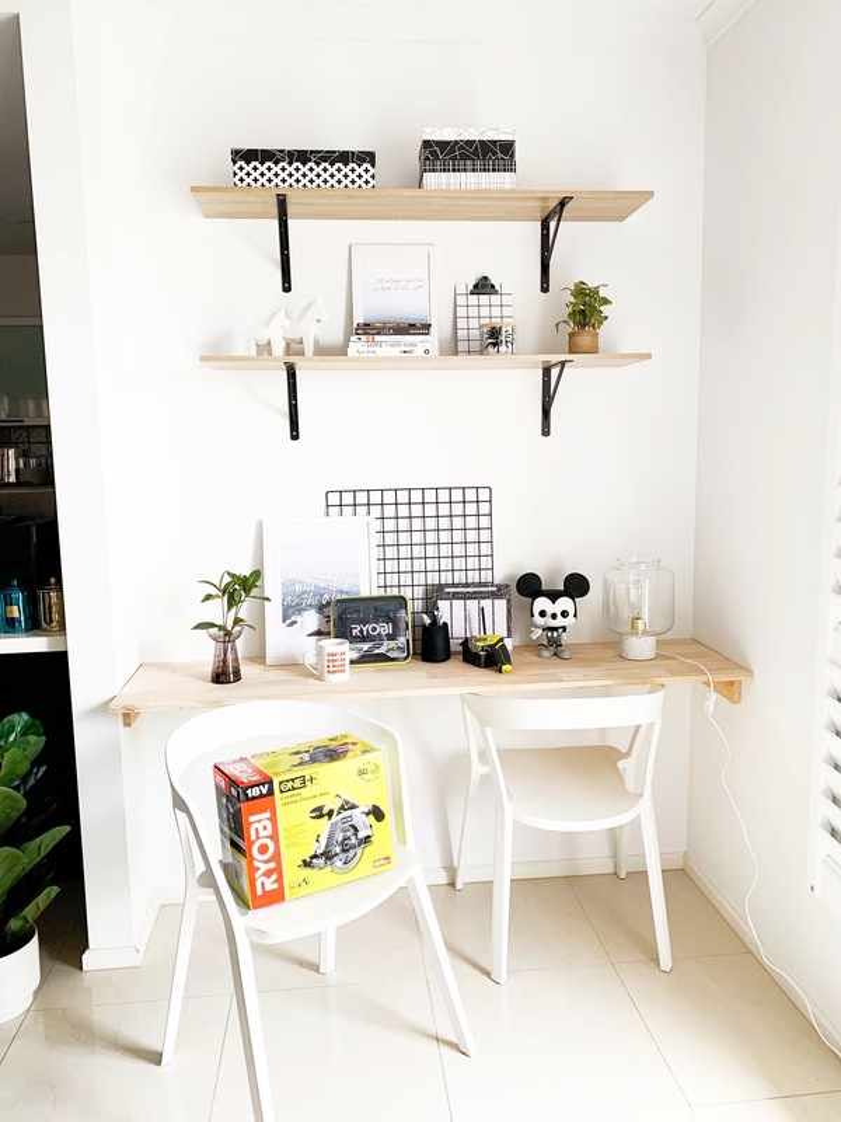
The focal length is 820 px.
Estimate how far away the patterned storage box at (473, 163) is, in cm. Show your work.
Edge pixels: (418, 159), (516, 159)
True span ~ 26.0 cm
Span in the image = 516 - 418 = 98 px
Distance from the camera = focal length * true span / span in the image = 820 * 26.0 / 98 = 217.6 cm
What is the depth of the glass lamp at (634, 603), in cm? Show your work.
Edge pixels: (638, 557), (638, 660)
True span ~ 30.8 cm
Span in the image = 660 - 557 = 103 px
Distance from the camera = focal length * true span / span in the image = 820 * 30.8 / 103 = 245.2 cm
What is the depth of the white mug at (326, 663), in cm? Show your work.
Edge pixels: (303, 660), (350, 660)
True span ~ 12.7 cm
Span in the image = 350 - 303 = 47 px
Distance from the camera = focal length * true span / span in the image = 820 * 12.7 / 47 = 221.6 cm
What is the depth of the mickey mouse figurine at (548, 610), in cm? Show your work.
Edge pixels: (567, 574), (567, 659)
True span ~ 25.0 cm
Span in the image = 659 - 574 = 85 px
Distance from the camera = focal length * true span / span in the image = 820 * 25.0 / 85 = 241.2 cm
